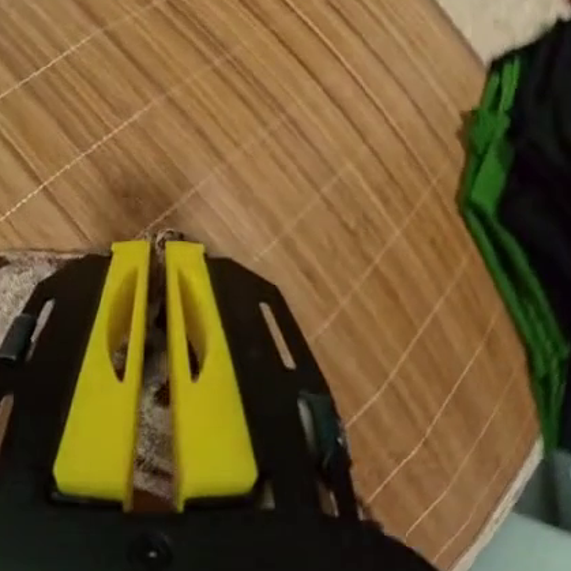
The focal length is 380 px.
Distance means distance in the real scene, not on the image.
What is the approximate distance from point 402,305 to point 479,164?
0.702ft

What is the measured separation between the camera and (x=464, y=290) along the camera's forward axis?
1.576ft

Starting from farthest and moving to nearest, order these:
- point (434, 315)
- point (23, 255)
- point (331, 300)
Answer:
point (434, 315)
point (331, 300)
point (23, 255)

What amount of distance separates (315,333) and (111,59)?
31.4cm

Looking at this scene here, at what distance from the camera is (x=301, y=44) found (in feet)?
1.249

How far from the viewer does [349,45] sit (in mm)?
414

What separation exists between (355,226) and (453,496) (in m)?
0.393

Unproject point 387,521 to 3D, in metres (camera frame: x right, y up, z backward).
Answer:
(0.141, -0.275, -0.423)

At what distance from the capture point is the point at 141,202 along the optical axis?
0.966 ft

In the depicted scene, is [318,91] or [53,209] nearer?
[53,209]

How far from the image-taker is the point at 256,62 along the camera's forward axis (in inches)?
13.88

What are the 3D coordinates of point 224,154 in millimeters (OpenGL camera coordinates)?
(-51, 117, -331)

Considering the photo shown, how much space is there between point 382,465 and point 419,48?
51.8 cm

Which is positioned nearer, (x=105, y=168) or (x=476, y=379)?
(x=105, y=168)

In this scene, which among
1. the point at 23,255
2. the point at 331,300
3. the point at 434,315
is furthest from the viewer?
the point at 434,315

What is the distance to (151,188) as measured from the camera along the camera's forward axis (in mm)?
299

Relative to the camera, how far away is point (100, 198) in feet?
0.911

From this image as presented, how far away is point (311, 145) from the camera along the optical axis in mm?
377

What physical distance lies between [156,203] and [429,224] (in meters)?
0.317

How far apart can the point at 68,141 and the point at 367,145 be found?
0.306 m

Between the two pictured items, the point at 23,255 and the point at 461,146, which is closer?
the point at 23,255

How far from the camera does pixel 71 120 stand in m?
0.266

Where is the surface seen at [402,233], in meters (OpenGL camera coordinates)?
(0.132, 0.054, -0.430)
